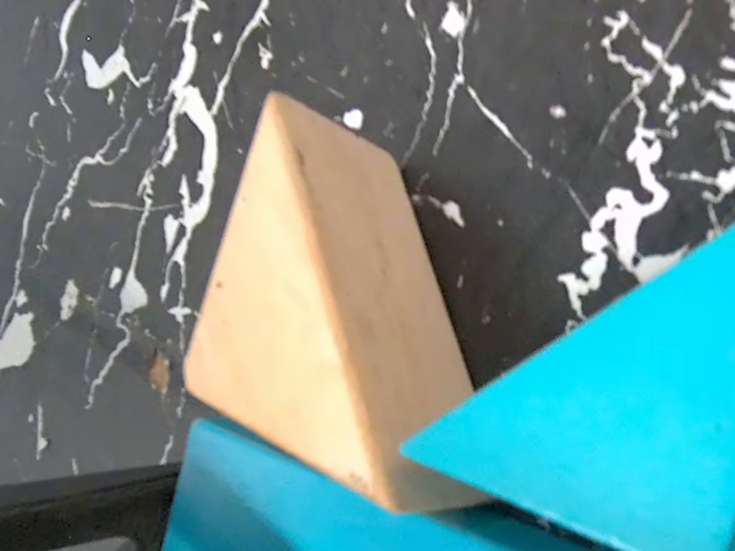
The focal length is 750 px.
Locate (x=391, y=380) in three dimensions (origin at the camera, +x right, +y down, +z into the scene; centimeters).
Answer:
(0.4, 1.3, 10.1)

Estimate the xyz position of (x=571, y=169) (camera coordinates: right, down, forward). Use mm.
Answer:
(32, -15, 114)

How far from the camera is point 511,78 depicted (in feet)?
0.407

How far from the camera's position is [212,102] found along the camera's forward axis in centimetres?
17.0

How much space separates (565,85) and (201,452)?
0.246 feet

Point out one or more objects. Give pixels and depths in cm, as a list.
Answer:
- wood triangle (315, 325): 10.0 cm

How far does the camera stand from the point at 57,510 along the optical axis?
0.125 m

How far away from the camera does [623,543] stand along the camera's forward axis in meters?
0.069

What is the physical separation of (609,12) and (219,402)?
79mm

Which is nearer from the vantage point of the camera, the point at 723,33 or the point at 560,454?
the point at 560,454

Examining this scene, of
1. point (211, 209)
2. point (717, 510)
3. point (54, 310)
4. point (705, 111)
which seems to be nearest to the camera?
point (717, 510)

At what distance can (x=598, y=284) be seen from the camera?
107 mm

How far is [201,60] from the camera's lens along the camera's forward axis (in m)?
0.175

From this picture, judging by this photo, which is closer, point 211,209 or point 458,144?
point 458,144

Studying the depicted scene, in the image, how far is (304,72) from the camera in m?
0.155

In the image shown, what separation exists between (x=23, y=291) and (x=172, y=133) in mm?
53

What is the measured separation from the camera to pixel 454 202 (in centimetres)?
12.7

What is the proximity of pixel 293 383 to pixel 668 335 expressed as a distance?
0.165 ft
